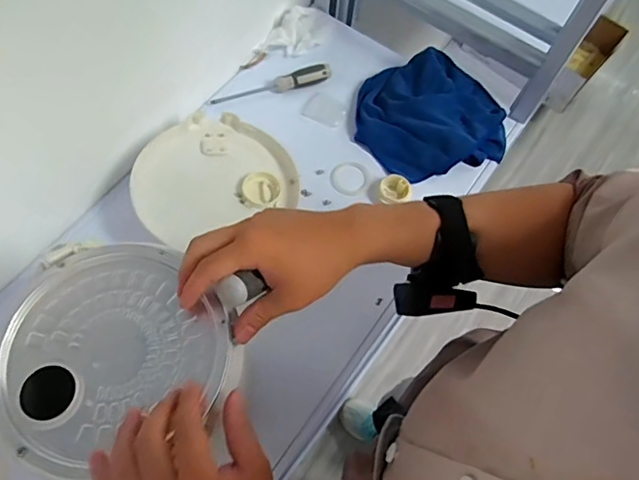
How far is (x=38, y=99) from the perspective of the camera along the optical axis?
0.71m

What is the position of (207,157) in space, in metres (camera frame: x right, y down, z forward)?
(-0.151, -0.110, 0.678)

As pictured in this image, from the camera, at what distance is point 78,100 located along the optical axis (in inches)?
28.96

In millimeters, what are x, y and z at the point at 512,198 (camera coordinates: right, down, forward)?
(174, -37, 456)

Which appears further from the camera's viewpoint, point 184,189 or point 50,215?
point 50,215

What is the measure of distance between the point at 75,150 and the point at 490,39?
640 millimetres

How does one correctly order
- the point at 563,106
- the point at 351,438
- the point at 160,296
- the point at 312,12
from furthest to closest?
the point at 563,106 > the point at 351,438 > the point at 312,12 > the point at 160,296

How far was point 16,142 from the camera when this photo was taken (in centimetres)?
70.8

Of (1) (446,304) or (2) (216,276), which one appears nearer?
(2) (216,276)

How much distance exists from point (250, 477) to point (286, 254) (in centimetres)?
16.3

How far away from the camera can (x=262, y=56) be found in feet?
2.67

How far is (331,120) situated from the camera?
0.78 meters

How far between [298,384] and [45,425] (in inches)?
18.46

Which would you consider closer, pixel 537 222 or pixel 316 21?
pixel 537 222

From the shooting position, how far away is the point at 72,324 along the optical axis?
42.2 centimetres

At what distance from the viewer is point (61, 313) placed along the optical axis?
425 millimetres

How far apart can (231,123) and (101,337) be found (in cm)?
38.0

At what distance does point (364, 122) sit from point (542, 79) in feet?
0.90

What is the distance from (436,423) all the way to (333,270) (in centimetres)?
13.5

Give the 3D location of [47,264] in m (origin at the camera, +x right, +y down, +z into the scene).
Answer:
(-0.238, 0.021, 0.440)

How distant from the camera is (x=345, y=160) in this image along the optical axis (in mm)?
738

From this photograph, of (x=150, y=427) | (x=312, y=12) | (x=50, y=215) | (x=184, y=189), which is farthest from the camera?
(x=312, y=12)

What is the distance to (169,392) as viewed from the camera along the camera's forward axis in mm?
395
